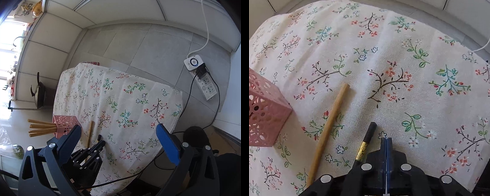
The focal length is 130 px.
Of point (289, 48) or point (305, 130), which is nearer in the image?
point (305, 130)

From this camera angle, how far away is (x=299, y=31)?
0.664ft

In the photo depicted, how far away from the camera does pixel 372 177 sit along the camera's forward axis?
0.070 metres

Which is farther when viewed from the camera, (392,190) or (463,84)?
(463,84)

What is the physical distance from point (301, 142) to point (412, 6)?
0.793m

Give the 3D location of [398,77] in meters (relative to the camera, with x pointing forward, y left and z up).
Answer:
(0.144, -0.033, 0.024)

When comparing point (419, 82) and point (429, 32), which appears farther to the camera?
point (429, 32)

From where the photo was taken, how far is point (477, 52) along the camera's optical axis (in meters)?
0.438

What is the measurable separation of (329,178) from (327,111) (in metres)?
0.084

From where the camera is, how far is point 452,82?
0.133 m

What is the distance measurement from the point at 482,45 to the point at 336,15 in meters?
0.683

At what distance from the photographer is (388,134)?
0.125 metres

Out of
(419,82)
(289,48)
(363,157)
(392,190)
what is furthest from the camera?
(289,48)

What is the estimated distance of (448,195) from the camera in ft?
0.139

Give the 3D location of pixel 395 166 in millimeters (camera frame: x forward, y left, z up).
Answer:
(76, -16, -46)

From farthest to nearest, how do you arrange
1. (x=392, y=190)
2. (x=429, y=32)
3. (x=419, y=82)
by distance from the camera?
1. (x=429, y=32)
2. (x=419, y=82)
3. (x=392, y=190)

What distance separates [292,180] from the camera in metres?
0.119

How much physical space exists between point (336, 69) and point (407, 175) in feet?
0.454

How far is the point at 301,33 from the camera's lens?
0.648 ft

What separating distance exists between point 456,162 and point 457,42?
0.570 ft

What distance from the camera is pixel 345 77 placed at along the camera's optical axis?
0.150 meters

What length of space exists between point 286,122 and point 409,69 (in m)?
0.171

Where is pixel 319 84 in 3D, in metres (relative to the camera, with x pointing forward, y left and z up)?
(0.153, 0.063, 0.017)
